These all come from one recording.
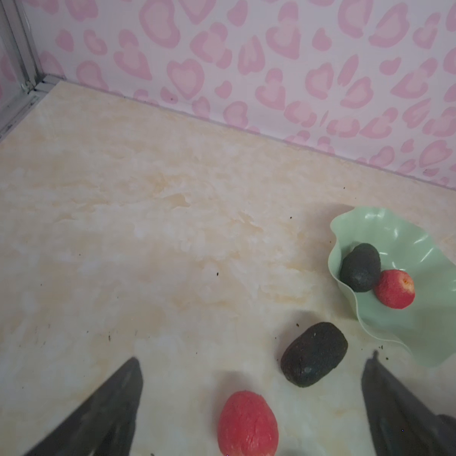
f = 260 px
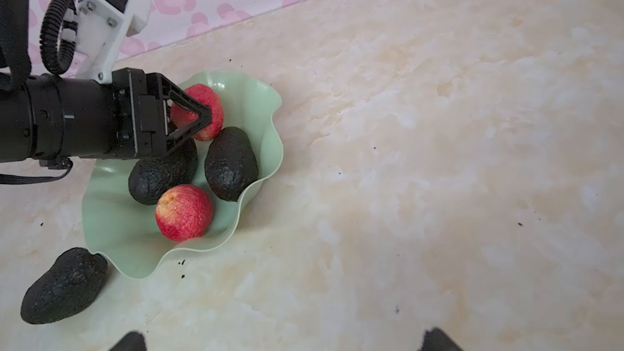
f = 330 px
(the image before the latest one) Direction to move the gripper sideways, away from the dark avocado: left.
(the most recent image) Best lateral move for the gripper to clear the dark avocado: right.
